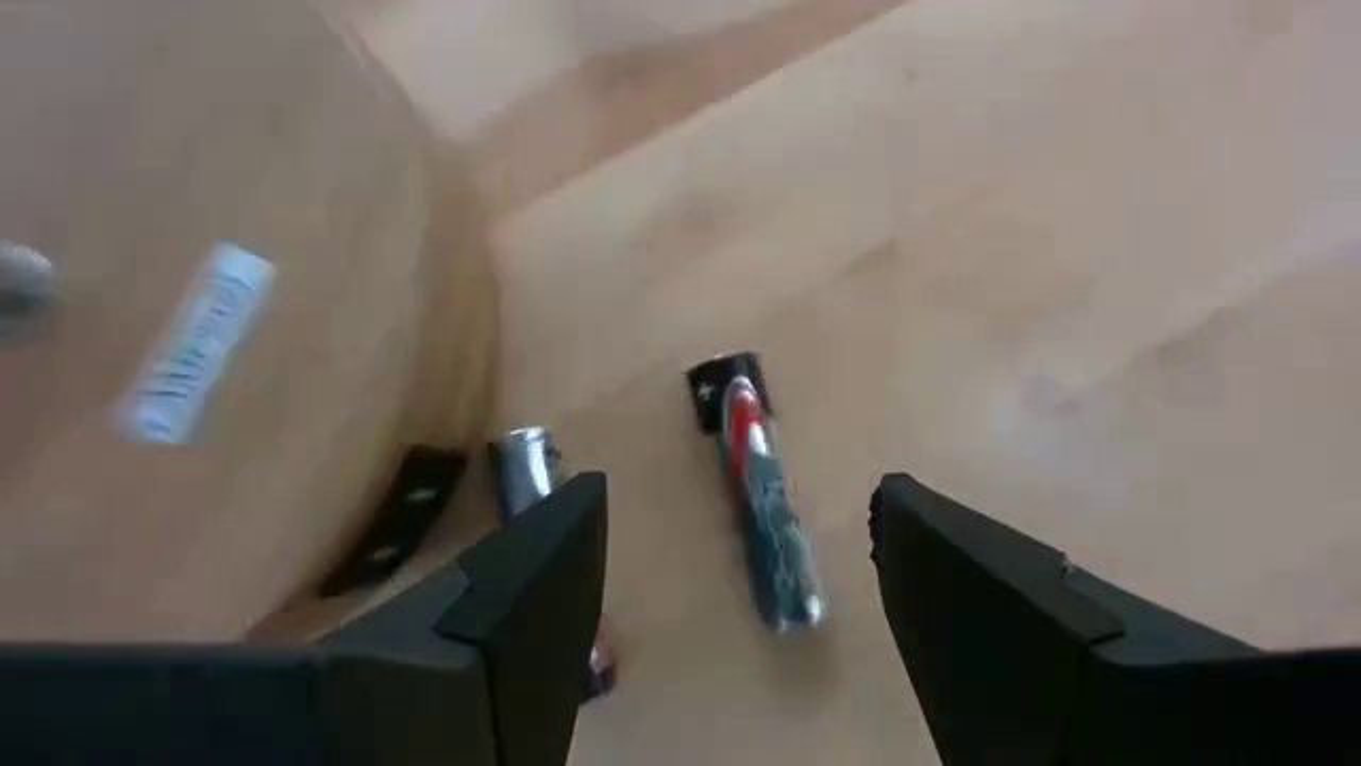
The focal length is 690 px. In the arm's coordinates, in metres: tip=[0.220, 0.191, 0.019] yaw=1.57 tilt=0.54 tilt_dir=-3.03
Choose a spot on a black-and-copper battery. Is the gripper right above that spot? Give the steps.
Black-and-copper battery: pixel (730, 394)
Going straight down, the gripper lands at: (746, 511)
Offset right in the picture ≈ -0.003 m
Offset up in the picture ≈ 0.023 m
Picture right, in the arm's axes = (cos(yaw), sin(yaw)) = (cos(1.57), sin(1.57)) = (0.001, 1.000)
Picture up, in the arm's axes = (-sin(yaw), cos(yaw)) = (-1.000, 0.001)
Move = offset right · picture right + offset up · picture up = -0.003 · (0.001, 1.000) + 0.023 · (-1.000, 0.001) = (-0.023, -0.003) m
Goal = tip + move = (0.220, 0.191) + (-0.023, -0.003) = (0.197, 0.188) m
Length of the move = √((-0.023)² + (-0.003)²) = 0.023 m
Lined up (within 0.02 m)? 0.023 ≥ 0.02, so no
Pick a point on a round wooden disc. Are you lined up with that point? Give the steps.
Round wooden disc: pixel (209, 128)
Going straight down, the gripper lands at: (746, 511)
Offset right in the picture ≈ -0.098 m
Offset up in the picture ≈ 0.069 m
Picture right, in the arm's axes = (cos(yaw), sin(yaw)) = (cos(1.57), sin(1.57)) = (0.001, 1.000)
Picture up, in the arm's axes = (-sin(yaw), cos(yaw)) = (-1.000, 0.001)
Move = offset right · picture right + offset up · picture up = -0.098 · (0.001, 1.000) + 0.069 · (-1.000, 0.001) = (-0.069, -0.098) m
Goal = tip + move = (0.220, 0.191) + (-0.069, -0.098) = (0.151, 0.093) m
Length of the move = √((-0.069)² + (-0.098)²) = 0.120 m
Lined up (within 0.02 m)? 0.120 ≥ 0.02, so no
